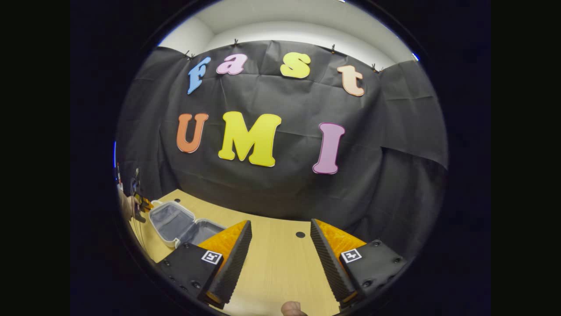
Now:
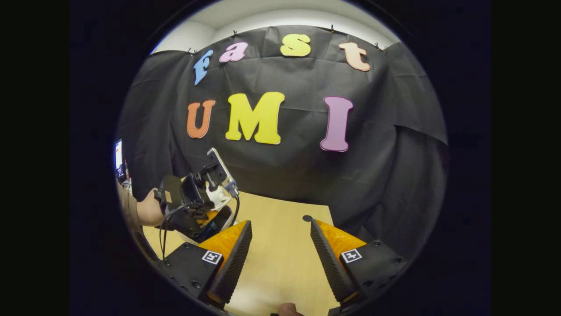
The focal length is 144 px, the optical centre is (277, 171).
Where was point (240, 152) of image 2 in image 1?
[233, 172]
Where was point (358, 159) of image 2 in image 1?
[346, 179]
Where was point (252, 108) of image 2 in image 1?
[248, 128]
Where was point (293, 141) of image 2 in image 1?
[287, 164]
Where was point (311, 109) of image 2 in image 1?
[305, 134]
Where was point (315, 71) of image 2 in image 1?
[311, 95]
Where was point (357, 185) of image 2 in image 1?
[343, 203]
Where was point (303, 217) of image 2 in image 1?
[296, 234]
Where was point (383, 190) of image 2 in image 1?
[367, 206]
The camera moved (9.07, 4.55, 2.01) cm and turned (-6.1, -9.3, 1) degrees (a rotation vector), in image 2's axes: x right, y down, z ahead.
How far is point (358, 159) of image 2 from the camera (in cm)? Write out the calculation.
Match in image 1: (346, 179)
Lens distortion: too large to triangulate
Estimated depth ≈ 71.1 cm
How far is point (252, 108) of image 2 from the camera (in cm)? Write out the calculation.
Match in image 1: (248, 128)
Lens distortion: too large to triangulate
Estimated depth ≈ 73.5 cm
